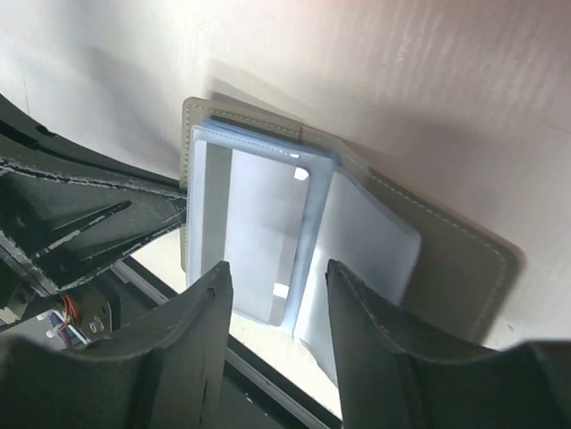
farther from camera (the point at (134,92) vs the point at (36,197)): point at (134,92)
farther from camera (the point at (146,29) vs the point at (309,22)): point at (146,29)
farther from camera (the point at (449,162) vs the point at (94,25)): point at (94,25)
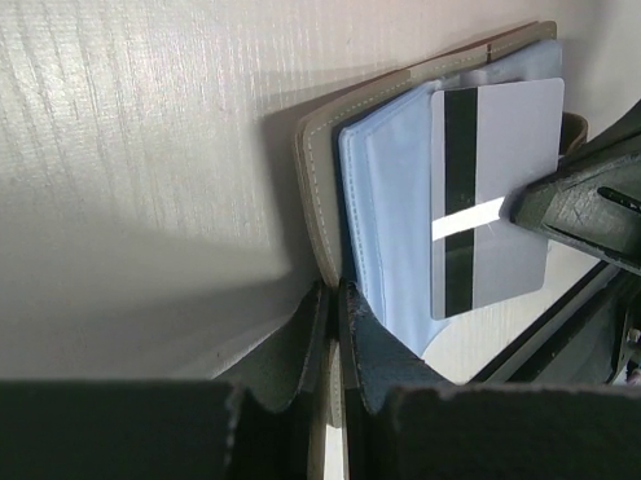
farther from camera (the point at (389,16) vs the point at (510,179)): point at (510,179)
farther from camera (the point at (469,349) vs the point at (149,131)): point at (469,349)
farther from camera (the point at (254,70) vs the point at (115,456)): point at (254,70)
